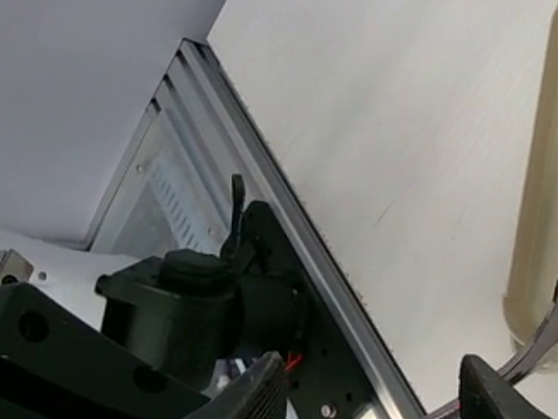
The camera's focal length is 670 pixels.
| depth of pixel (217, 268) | 43.2 cm |
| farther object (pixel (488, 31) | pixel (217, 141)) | pixel (217, 141) |
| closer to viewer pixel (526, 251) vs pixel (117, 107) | pixel (526, 251) |
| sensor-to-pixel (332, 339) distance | 47.0 cm |
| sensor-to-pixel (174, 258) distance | 42.9 cm |
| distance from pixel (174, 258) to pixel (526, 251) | 21.2 cm |
